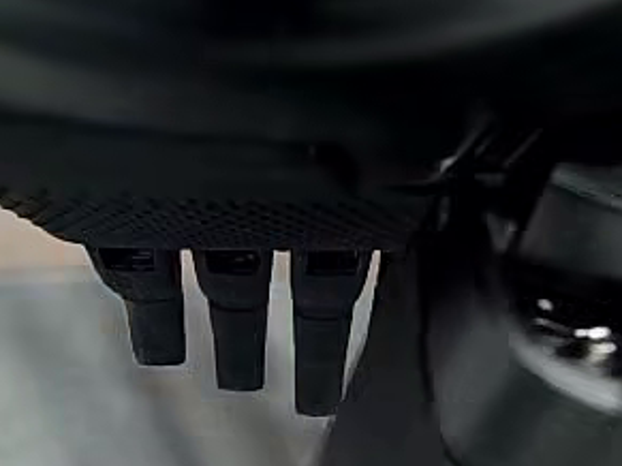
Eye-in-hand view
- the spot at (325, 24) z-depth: 5cm
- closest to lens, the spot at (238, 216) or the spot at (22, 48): the spot at (22, 48)
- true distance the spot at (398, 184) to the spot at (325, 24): 2cm
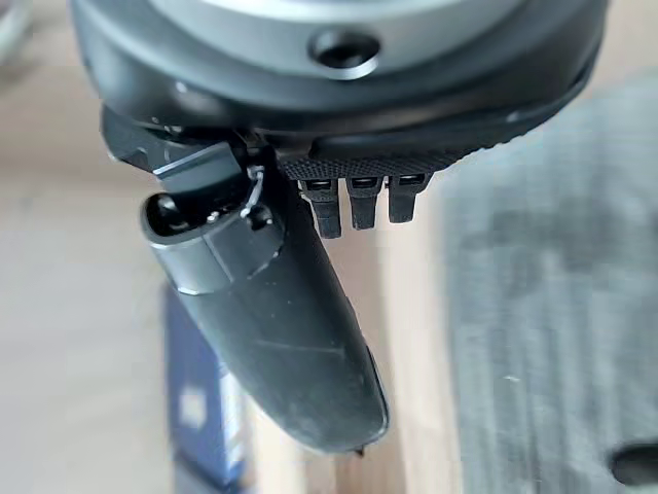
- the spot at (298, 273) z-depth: 7cm
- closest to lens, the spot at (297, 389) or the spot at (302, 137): the spot at (302, 137)
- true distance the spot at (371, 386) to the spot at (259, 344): 4cm
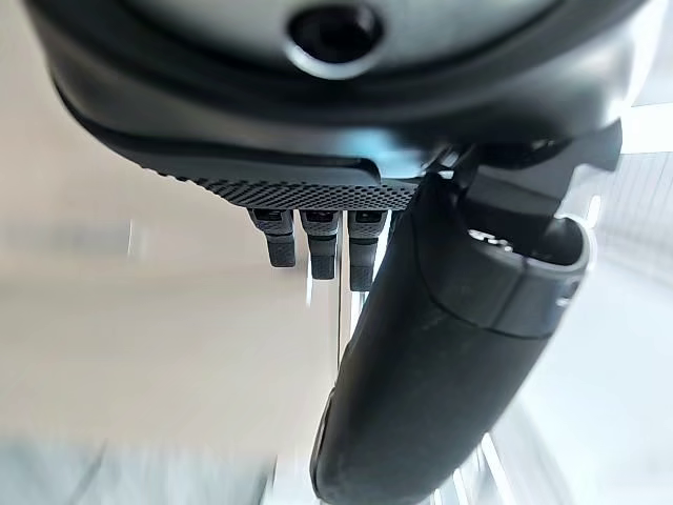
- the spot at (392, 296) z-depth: 6cm
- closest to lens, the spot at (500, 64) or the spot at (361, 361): the spot at (500, 64)
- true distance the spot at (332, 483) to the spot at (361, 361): 4cm
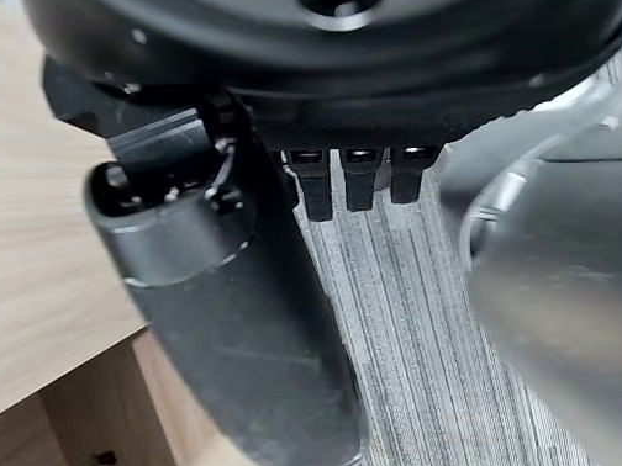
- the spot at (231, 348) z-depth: 7cm
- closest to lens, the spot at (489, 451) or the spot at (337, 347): the spot at (337, 347)
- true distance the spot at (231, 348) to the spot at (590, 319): 8cm
